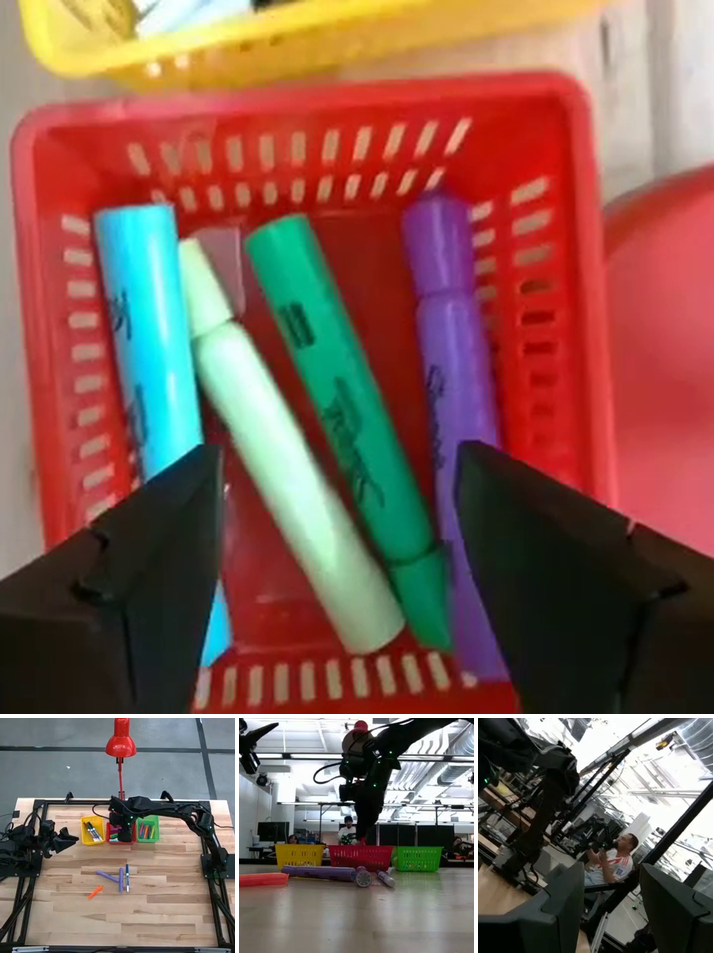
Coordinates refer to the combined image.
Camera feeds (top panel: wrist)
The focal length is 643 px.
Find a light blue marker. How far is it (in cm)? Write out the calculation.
Position in the image: (144, 340)
Edges: (115, 345), (190, 336)
Size in the image = √((190 − 115)² + (345 − 336)²) = 76 px
Physical size ≈ 1.7 cm
Depth = focal length × physical size ÷ size in the image = 643 × 1.7 ÷ 76 = 14.4 cm
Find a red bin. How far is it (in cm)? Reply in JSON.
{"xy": [294, 100], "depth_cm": 12.3}
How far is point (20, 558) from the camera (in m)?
0.18
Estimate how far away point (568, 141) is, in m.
0.12
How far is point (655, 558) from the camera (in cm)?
6.5
